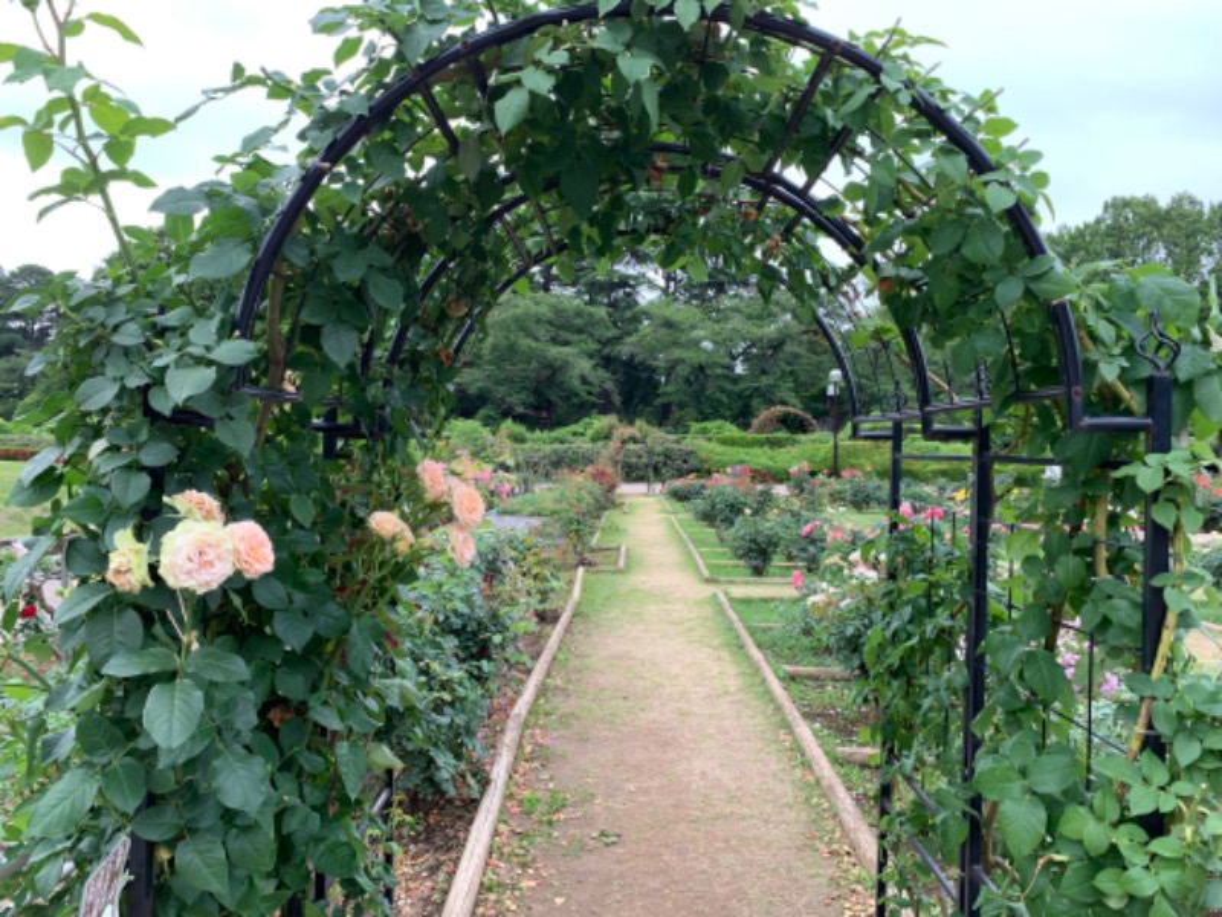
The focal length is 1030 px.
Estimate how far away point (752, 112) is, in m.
3.331
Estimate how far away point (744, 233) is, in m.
3.842
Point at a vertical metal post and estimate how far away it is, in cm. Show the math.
Pixel: (1157, 532)
Endpoints: (1160, 367), (1160, 819)
Apparent span = 819 - 367 = 452 px
Real span ≈ 135.1 cm
Distance = focal length × real span / apparent span = 1030 × 135.1 / 452 = 307.9 cm
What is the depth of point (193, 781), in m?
3.099
